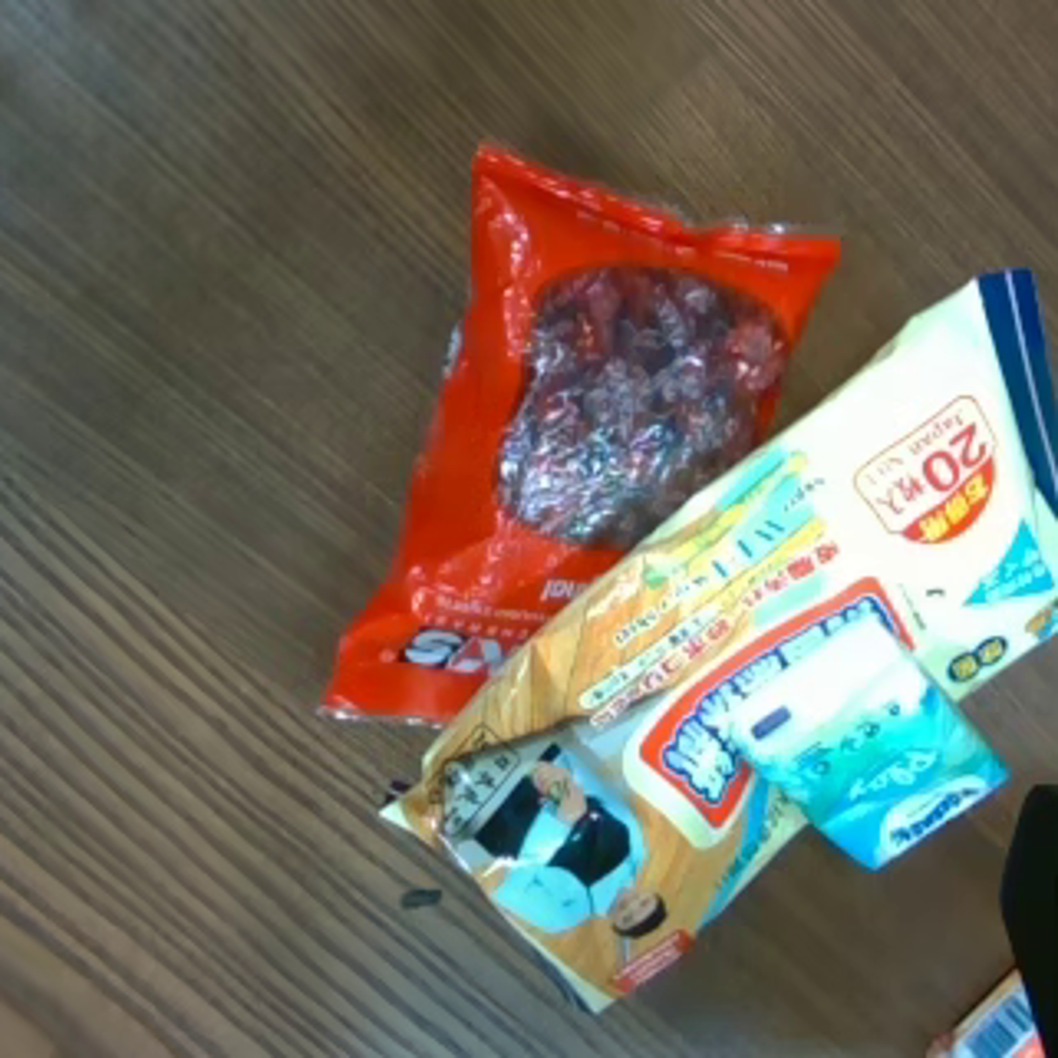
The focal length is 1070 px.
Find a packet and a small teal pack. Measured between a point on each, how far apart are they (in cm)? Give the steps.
Packet: pixel (901, 519), depth ≈ 28.4 cm
Small teal pack: pixel (855, 739), depth ≈ 29.5 cm
Gap across the image ≈ 6.2 cm
Depth gap = 29.5 − 28.4 = 1.1 cm
Total distance = √(gap across the image² + depth gap²) = √(6.2² + 1.1²) = 6.3 cm
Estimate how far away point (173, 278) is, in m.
0.286
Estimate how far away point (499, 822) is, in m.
0.274
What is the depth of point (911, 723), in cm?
29.5
